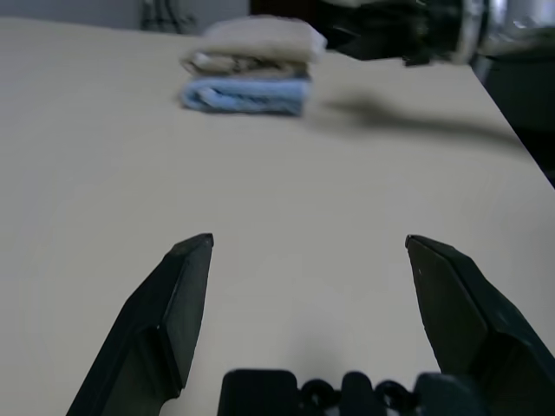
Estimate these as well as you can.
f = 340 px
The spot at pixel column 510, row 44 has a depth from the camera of 347mm.
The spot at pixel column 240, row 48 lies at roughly 441mm from the camera.
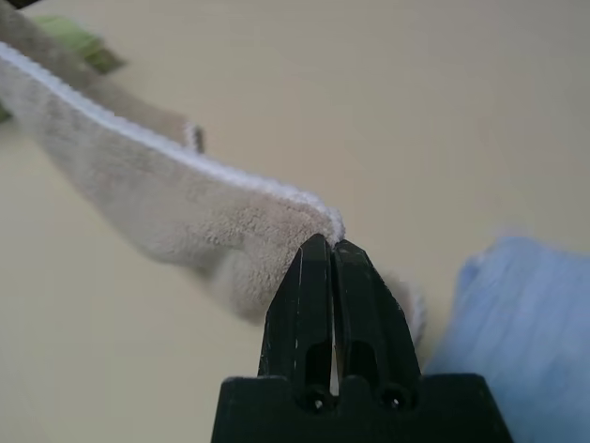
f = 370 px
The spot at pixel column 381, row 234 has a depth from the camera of 288mm.
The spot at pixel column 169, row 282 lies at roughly 274mm from the camera.
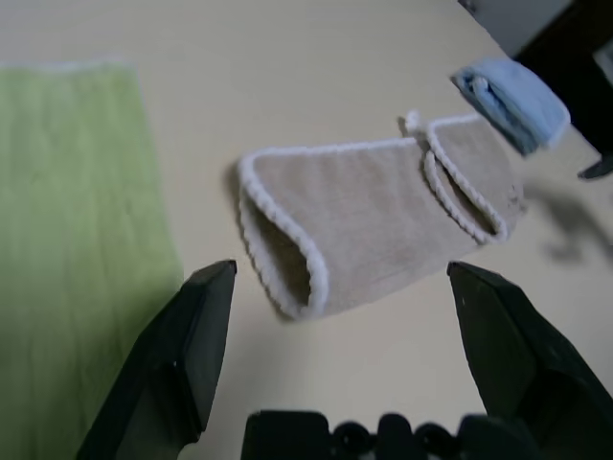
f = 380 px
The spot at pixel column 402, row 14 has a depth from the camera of 556mm.
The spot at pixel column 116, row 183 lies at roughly 188mm from the camera.
